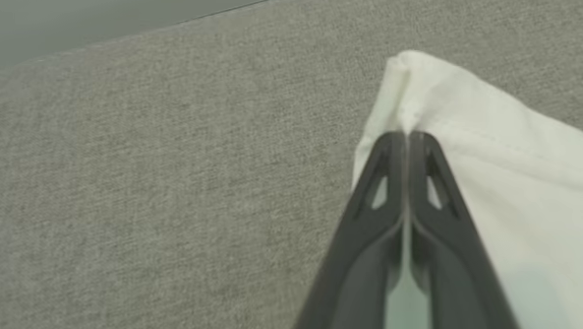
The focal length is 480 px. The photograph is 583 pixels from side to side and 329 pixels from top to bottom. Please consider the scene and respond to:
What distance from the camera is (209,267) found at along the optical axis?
0.504 feet

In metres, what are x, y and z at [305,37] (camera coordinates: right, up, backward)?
(0.005, 0.049, -0.186)

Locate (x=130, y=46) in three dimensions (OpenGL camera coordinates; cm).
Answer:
(-6.6, 5.0, -21.2)

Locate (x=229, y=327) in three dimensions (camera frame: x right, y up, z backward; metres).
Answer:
(-0.016, -0.046, -0.145)

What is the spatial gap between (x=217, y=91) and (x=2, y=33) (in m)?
0.48

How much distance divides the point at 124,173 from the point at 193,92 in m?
0.04

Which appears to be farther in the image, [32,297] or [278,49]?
[278,49]

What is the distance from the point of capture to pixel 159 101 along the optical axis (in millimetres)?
188

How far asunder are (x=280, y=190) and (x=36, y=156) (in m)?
0.09

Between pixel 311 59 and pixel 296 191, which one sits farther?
pixel 311 59

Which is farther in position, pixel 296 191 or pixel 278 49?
pixel 278 49

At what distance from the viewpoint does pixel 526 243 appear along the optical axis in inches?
4.93

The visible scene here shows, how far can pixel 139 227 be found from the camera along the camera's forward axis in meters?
0.17

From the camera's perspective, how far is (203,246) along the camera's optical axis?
157 millimetres

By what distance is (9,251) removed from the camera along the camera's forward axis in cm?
17.6

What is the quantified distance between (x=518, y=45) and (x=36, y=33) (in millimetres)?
543

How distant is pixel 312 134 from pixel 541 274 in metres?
0.08

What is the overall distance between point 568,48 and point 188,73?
0.14 m

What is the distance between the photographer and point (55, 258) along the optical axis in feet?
0.56

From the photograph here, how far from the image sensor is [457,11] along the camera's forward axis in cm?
17.3

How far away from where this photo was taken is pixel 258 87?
0.18m
